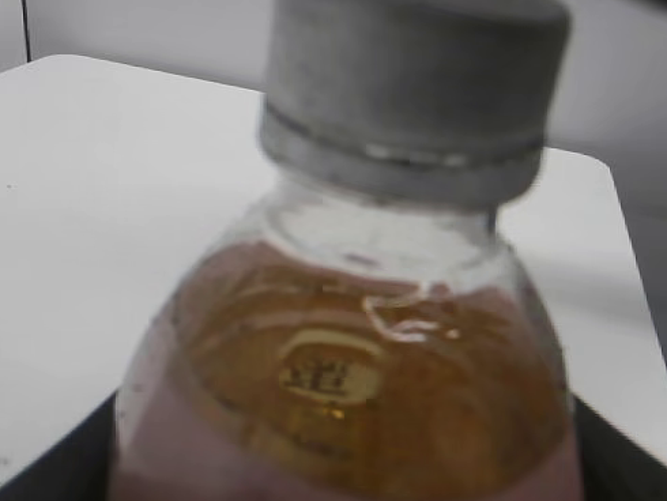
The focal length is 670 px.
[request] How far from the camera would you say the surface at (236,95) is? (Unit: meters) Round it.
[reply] Roughly 0.65 m.
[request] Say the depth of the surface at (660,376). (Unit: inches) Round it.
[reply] 14 in from the camera.
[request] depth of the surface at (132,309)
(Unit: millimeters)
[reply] It's about 338 mm away.
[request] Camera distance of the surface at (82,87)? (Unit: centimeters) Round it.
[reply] Somewhere near 61 cm.
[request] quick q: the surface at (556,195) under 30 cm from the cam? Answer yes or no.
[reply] No.
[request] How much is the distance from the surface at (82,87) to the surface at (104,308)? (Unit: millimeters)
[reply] Straight line: 350 mm.
